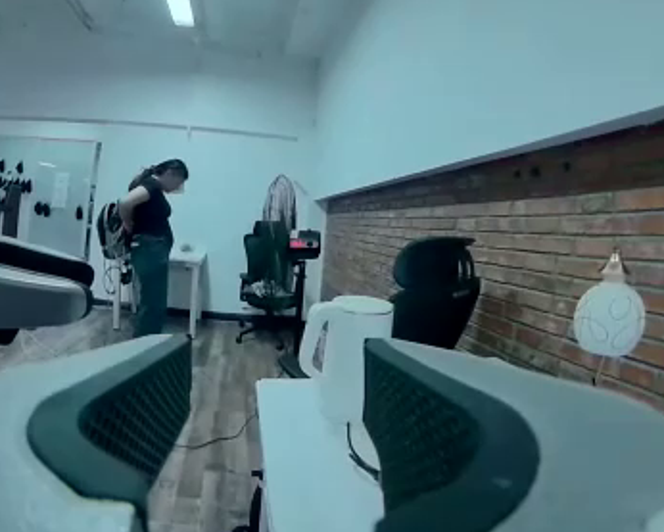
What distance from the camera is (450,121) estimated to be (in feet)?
3.490

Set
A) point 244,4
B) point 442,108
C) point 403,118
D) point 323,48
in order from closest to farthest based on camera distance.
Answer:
point 442,108
point 403,118
point 244,4
point 323,48

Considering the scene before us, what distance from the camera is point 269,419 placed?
24.24 inches

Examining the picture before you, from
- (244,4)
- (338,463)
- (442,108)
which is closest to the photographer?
(338,463)

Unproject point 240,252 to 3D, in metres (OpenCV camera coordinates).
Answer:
(-0.995, -0.127, 3.104)

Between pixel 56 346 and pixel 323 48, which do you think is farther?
pixel 323 48

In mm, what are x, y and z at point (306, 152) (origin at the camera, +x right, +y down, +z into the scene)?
(-274, -1286, 3144)

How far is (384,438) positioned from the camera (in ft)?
0.291

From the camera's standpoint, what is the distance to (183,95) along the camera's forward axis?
2.611 meters

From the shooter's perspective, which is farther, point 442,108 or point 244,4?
point 244,4

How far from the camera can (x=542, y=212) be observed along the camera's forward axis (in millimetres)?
866

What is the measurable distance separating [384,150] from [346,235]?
3.513 ft

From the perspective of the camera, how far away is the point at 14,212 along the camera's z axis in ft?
7.463

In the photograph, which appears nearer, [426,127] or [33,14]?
[426,127]

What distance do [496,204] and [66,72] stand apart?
173.41 inches

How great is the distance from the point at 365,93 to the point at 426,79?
0.765m

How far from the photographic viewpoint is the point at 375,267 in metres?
2.035

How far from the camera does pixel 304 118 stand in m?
3.061

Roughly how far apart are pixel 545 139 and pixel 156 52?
3768 millimetres

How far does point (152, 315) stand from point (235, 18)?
2.977 metres

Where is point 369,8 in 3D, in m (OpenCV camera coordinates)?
(0.355, -1.809, 1.606)

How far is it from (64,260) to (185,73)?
3533mm

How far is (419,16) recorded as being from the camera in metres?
1.120
